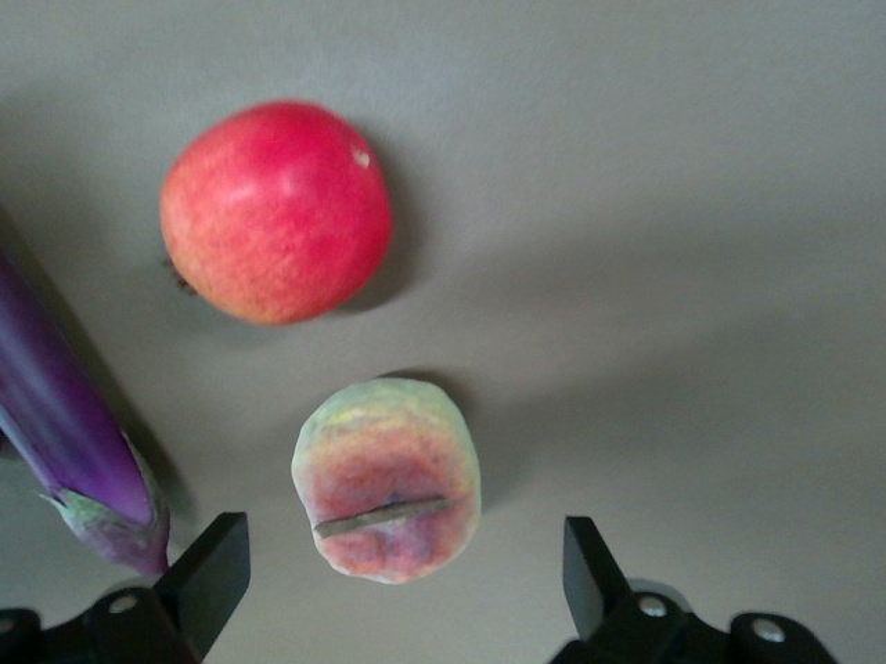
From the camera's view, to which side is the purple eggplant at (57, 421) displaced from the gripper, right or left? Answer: left
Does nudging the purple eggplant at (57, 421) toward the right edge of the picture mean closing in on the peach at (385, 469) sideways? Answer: yes
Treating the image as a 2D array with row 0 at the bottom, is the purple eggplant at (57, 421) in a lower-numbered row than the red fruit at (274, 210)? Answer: yes
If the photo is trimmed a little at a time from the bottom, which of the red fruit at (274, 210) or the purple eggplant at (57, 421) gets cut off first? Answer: the purple eggplant
